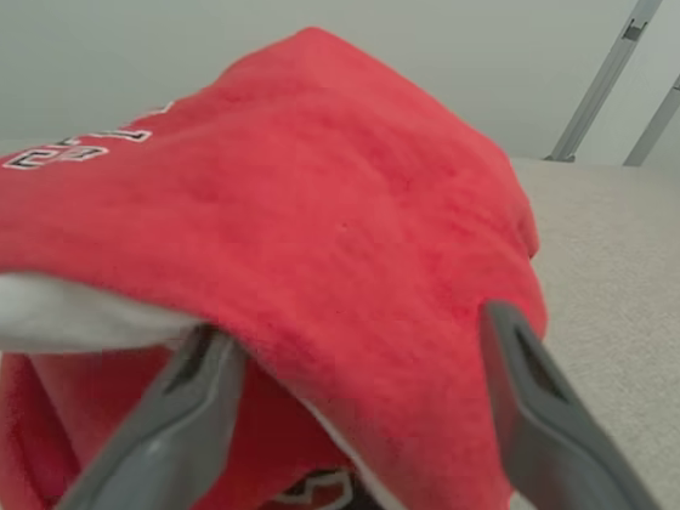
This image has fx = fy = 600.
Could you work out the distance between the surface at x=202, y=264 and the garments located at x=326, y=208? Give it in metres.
Approximately 0.030 metres.
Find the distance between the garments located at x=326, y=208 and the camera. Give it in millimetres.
Depth: 121 millimetres.
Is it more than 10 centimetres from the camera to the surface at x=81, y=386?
yes
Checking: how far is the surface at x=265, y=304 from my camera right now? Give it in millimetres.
99 millimetres or so.
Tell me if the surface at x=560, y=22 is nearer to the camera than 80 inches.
yes
